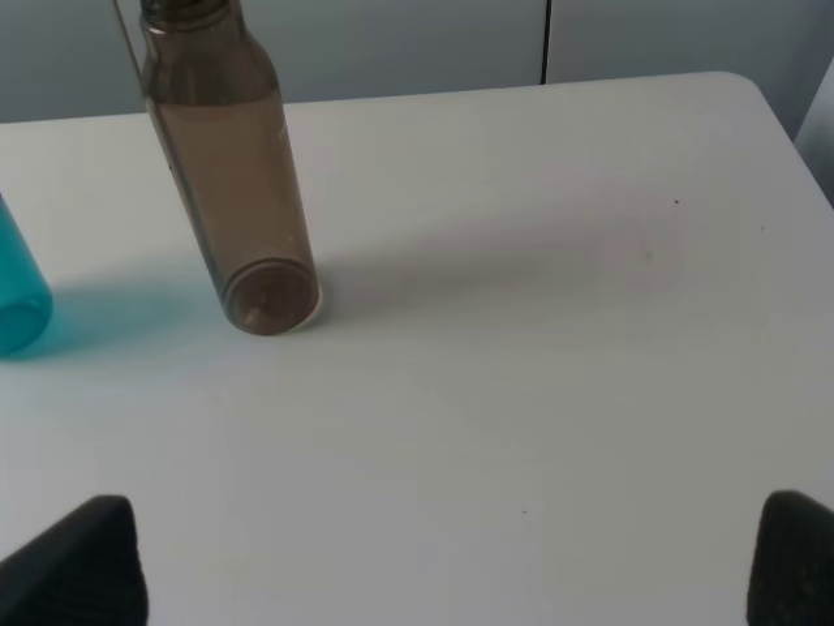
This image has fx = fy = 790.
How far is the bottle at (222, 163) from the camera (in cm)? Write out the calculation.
Physical size ≈ 5.9 cm
Opposite edges: (174, 175), (289, 148)
Size in pixels = √((289 - 174)² + (175 - 148)²) = 118 px
Distance = focal length × physical size / size in pixels = 790 × 5.9 / 118 = 39.5 cm
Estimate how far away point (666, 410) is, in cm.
43.9
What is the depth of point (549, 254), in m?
0.53
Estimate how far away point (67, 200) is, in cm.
57.0
